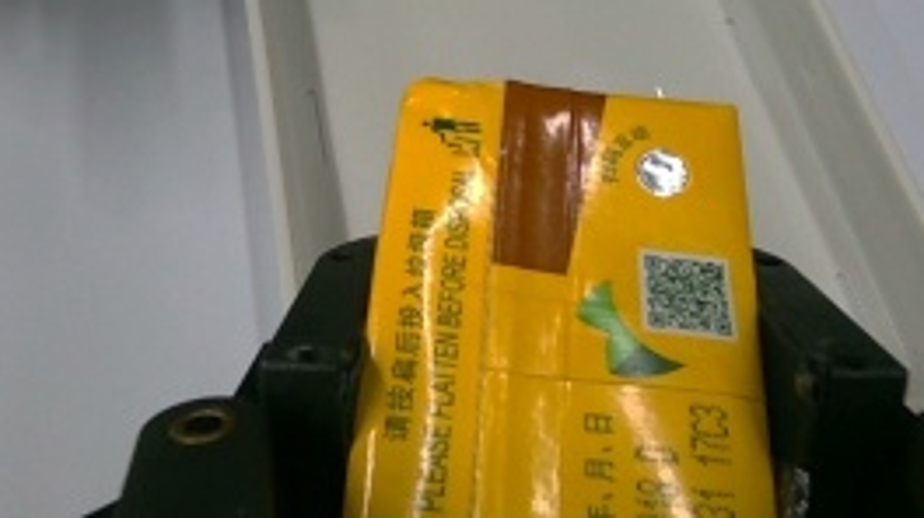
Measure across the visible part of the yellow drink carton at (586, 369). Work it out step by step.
Real size ≈ 4.1 cm
Edges: (369, 369), (757, 369)
Size in pixels = 757 - 369 = 388 px
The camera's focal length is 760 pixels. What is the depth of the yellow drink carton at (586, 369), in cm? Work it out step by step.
Distance = focal length * real size / size in pixels = 760 * 4.1 / 388 = 8.0 cm
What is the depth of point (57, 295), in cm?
26.8
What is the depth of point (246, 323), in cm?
26.4
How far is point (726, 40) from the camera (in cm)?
31.4
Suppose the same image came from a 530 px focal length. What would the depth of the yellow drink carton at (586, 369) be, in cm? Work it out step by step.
Distance = focal length * real size / size in pixels = 530 * 4.1 / 388 = 5.6 cm
